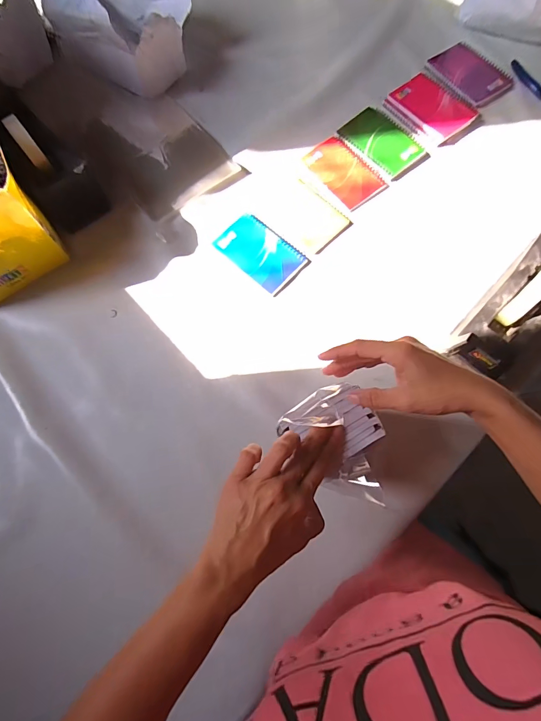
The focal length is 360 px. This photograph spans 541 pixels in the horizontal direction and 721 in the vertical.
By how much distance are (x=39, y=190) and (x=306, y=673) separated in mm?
620

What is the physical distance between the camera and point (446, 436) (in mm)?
456

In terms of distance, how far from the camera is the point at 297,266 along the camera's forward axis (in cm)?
53.9

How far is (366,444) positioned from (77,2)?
0.714m

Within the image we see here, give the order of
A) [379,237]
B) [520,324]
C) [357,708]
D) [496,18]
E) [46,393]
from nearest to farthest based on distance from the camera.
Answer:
[357,708] < [520,324] < [46,393] < [379,237] < [496,18]

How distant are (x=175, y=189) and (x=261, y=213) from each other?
144 mm

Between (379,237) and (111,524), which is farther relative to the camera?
(379,237)

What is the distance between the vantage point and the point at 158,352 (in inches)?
19.87

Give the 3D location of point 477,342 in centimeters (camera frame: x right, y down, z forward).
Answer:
(23.5, -2.1, 40.6)

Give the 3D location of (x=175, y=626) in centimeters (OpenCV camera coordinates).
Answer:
(-7.0, 19.5, 26.4)

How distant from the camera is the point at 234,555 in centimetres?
27.8

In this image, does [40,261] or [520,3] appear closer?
[40,261]

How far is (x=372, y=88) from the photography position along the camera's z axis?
63.0 centimetres

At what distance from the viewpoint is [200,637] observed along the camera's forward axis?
0.262 m

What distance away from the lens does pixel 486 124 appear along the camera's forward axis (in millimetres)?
603

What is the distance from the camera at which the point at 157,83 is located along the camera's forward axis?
61.2 cm

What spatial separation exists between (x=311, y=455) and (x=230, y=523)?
87mm

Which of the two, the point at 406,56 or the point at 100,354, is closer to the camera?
the point at 100,354

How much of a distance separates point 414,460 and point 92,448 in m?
0.412

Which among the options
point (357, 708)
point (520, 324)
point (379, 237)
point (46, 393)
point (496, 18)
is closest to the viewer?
point (357, 708)

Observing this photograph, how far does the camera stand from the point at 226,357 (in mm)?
502

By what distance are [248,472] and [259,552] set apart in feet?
0.199

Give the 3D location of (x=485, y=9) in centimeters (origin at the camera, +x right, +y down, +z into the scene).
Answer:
(37.0, -60.3, 61.7)
